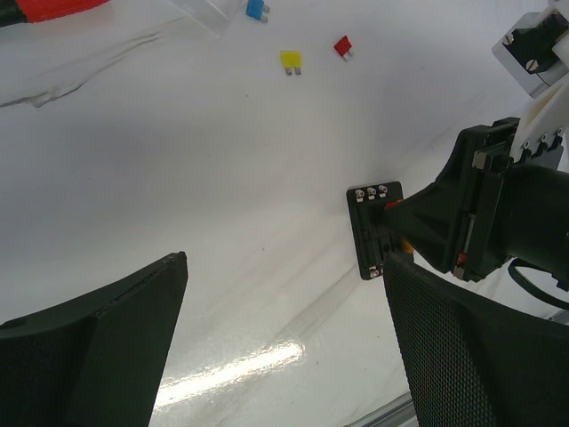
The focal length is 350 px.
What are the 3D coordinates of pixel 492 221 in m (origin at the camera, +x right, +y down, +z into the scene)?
(0.121, 0.004, 0.201)

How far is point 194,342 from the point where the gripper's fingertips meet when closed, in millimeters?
129

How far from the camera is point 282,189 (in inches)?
11.29

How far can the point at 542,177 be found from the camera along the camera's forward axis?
0.635 ft

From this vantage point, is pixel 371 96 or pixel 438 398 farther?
pixel 371 96

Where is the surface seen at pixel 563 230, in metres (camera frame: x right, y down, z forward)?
(0.145, 0.008, 0.179)

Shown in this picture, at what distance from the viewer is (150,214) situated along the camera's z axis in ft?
0.766

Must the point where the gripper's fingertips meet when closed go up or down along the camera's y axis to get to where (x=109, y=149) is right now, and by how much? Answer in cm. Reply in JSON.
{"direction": "up", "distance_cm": 6.0}

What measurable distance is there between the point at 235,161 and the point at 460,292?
203 mm

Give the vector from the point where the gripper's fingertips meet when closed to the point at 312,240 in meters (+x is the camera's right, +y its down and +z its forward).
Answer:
(0.030, 0.004, 0.149)

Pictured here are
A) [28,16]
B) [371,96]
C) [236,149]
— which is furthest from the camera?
[371,96]

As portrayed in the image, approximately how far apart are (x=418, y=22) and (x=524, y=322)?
416 mm

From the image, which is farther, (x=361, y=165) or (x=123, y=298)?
(x=361, y=165)

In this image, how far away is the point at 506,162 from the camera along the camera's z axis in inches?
7.53

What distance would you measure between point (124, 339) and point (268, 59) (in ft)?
0.828

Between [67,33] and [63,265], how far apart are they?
0.144m

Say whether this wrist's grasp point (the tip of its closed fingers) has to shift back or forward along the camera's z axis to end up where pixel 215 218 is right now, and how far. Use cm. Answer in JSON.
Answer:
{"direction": "forward", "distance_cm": 10.7}

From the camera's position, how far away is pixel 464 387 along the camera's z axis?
73mm

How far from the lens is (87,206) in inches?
8.45

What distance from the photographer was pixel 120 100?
0.229m

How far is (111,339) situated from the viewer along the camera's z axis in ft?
0.317

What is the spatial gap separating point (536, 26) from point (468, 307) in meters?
0.181

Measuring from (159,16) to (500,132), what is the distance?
0.239 metres

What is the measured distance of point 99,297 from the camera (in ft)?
0.325

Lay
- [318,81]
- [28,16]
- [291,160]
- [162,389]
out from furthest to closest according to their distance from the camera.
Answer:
[318,81]
[291,160]
[162,389]
[28,16]

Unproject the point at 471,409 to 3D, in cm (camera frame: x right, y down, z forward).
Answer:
(3.9, 4.0, 7.1)
